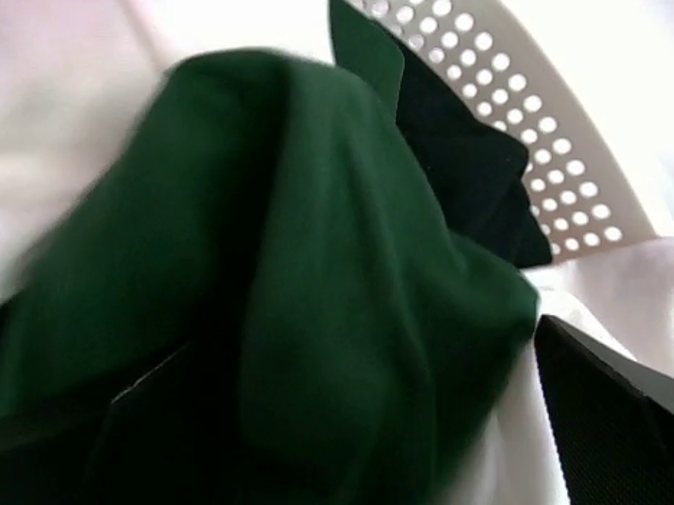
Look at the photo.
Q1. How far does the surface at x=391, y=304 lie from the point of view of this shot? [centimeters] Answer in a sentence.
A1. That's 12.3 cm.

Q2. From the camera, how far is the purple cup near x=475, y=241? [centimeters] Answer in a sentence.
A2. I don't see the purple cup anywhere in the frame.

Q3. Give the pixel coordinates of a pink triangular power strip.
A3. I don't see any pink triangular power strip in this image.

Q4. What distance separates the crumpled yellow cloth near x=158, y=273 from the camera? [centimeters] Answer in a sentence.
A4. I don't see any crumpled yellow cloth in this image.

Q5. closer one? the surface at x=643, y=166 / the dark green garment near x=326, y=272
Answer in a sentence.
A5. I'd say the dark green garment near x=326, y=272.

